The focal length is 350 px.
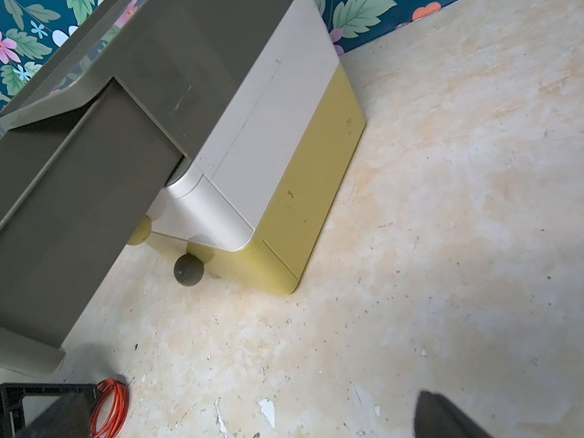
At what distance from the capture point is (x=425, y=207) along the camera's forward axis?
0.956ft

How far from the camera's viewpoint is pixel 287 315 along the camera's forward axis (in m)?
0.292

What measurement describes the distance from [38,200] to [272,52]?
18.0 centimetres

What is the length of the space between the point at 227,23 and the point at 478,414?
10.04 inches

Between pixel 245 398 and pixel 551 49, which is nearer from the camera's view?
pixel 245 398

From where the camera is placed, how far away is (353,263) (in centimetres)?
29.2

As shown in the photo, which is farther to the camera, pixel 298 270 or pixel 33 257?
pixel 298 270

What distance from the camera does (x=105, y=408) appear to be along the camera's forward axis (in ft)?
1.052

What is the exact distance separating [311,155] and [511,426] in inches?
7.99

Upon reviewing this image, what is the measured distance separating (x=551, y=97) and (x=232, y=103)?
0.805 feet

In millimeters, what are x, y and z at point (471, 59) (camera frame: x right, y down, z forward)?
(168, -143, 362)

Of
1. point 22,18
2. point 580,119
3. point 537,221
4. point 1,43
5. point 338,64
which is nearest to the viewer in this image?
point 537,221

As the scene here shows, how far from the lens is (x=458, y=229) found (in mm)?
269

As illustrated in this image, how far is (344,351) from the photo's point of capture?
0.837ft

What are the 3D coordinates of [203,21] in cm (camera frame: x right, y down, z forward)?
(-5.3, -11.0, 20.1)

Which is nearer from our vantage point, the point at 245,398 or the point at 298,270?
the point at 245,398

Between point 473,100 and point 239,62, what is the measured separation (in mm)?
217

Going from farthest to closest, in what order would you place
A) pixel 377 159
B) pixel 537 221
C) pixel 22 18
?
pixel 22 18 → pixel 377 159 → pixel 537 221

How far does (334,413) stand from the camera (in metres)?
0.235

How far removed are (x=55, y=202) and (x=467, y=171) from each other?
285 millimetres

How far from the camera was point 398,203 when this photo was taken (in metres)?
0.304

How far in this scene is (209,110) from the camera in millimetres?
210

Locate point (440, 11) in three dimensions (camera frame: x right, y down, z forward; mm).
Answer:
(167, -224, 430)
